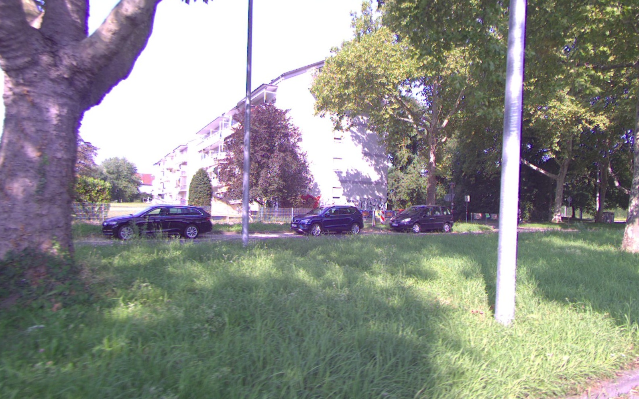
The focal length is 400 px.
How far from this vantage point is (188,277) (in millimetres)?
5593

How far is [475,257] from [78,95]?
7150 mm

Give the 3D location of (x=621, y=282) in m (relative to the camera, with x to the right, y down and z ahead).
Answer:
(4.80, 1.27, 6.36)

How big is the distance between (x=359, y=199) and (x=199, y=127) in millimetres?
31348

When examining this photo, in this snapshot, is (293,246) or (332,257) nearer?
(332,257)

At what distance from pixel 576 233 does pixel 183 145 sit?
7260 cm

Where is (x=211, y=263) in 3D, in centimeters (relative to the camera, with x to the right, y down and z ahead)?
(-189, 107, 685)

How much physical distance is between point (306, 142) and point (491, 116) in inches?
1193

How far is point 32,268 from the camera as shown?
3953 millimetres

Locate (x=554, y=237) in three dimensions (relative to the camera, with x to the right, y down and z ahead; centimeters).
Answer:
(778, 122, 1320)

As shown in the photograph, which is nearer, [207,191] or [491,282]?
[491,282]

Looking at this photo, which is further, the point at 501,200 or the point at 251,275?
the point at 501,200

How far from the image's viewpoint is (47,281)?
4.04 m

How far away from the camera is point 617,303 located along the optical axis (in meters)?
5.01

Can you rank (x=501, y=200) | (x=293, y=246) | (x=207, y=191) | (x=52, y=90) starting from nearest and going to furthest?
1. (x=52, y=90)
2. (x=293, y=246)
3. (x=207, y=191)
4. (x=501, y=200)

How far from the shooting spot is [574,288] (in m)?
5.55

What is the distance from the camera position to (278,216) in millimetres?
29527

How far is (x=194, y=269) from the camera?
6.21 metres

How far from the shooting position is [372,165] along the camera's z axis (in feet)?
134

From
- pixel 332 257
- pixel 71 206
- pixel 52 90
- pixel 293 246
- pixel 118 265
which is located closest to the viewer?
pixel 52 90

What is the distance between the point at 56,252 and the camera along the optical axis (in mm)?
4147

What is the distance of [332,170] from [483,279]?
3245 cm

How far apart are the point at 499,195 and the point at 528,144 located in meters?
9.02
